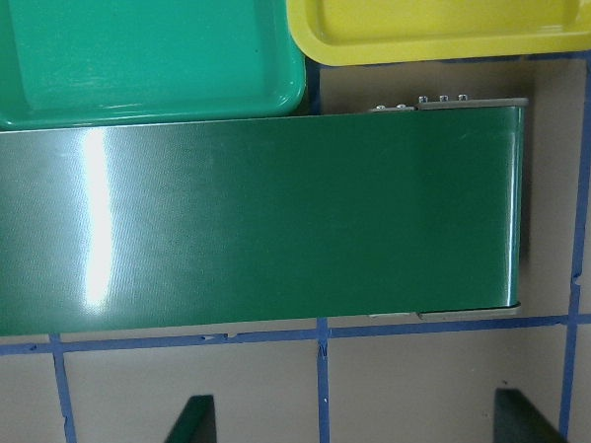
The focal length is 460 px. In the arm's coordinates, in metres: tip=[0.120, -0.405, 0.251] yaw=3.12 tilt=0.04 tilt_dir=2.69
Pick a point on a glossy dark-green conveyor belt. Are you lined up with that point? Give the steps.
Glossy dark-green conveyor belt: at (152, 226)
Spot straight below the gripper: (324, 282)
Gap right in the image ≈ -0.124 m
Gap up in the image ≈ 0.045 m
Image right, in the arm's axes = (cos(yaw), sin(yaw)) = (cos(3.12), sin(3.12)) = (-1.000, 0.022)
Image up, in the arm's axes = (-sin(yaw), cos(yaw)) = (-0.022, -1.000)
Move = gap right × image right + gap up × image up = -0.124 × (-1.000, 0.022) + 0.045 × (-0.022, -1.000) = (0.123, -0.048) m
Goal = tip + move = (0.120, -0.405) + (0.123, -0.048) = (0.243, -0.453) m
Distance to move = √(0.123² + (-0.048)²) = 0.132 m
Lined up (within 0.02 m)? 0.132 ≥ 0.02, so no
